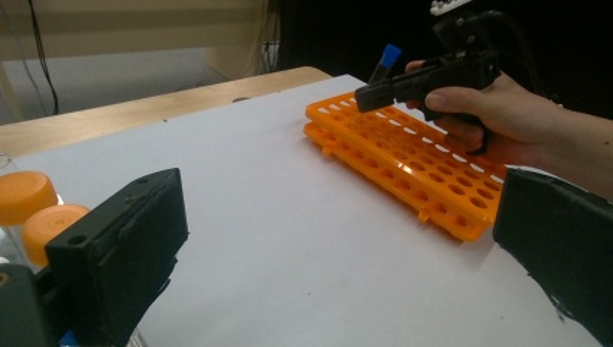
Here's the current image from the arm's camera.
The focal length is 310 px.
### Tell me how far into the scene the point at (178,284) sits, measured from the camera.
23.2 centimetres

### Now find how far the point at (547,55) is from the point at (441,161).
78.6 centimetres

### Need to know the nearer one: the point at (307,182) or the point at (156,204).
the point at (156,204)

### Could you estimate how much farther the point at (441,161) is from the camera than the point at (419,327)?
10.8 centimetres

